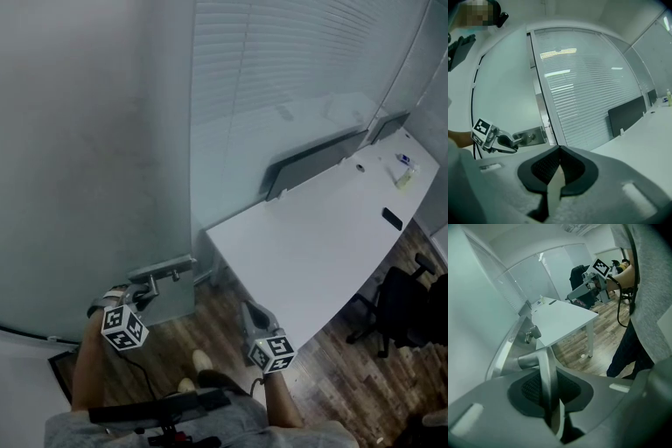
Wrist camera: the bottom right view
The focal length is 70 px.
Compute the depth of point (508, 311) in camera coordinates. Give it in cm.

43.2 centimetres

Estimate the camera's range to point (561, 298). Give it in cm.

243.1 centimetres

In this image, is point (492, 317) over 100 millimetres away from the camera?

Yes

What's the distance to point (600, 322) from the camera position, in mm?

1298 millimetres

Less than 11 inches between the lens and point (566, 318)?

No

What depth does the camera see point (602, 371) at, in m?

0.756 metres

